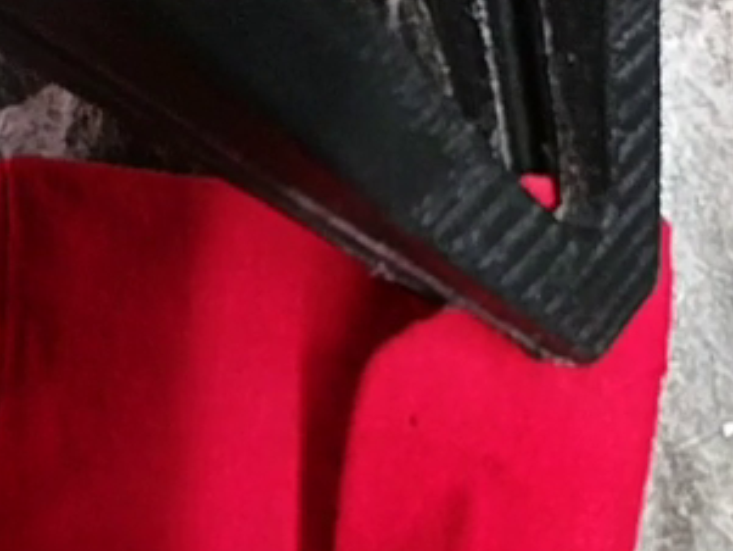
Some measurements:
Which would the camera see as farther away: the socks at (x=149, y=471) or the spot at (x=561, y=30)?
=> the socks at (x=149, y=471)
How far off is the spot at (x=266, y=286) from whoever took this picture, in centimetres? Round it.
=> 10 centimetres
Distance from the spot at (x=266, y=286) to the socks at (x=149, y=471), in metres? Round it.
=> 0.03 metres
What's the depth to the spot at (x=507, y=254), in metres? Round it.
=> 0.07 metres
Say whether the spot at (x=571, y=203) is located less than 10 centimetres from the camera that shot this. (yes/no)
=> yes
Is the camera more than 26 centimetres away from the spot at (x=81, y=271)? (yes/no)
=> no
